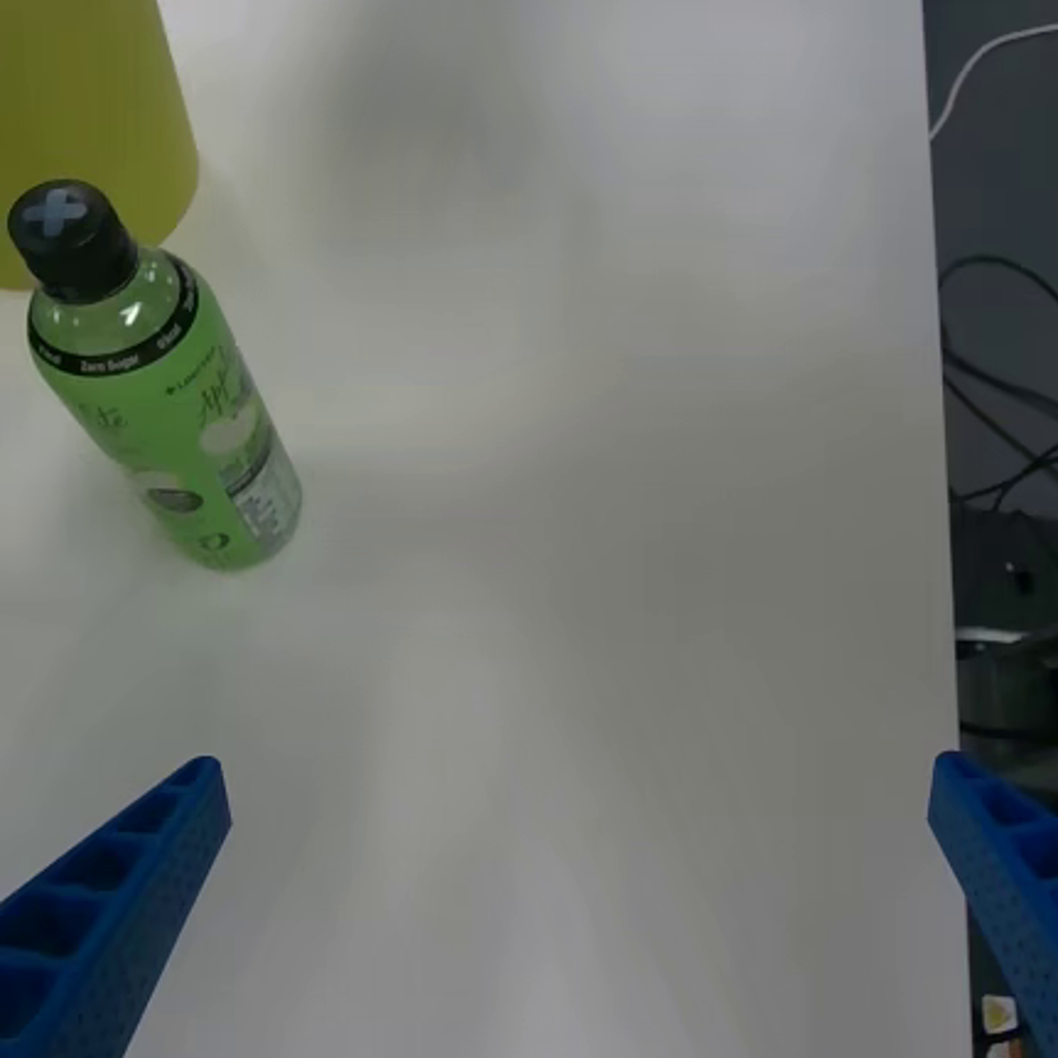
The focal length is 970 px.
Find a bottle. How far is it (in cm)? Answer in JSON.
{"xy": [146, 359], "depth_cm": 31.3}
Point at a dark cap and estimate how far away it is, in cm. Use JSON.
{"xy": [67, 239], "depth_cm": 28.0}
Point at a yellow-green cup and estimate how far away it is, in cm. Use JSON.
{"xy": [84, 52], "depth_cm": 42.2}
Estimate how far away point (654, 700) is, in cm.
44.1
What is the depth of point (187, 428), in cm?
34.4
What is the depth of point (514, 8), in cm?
63.9
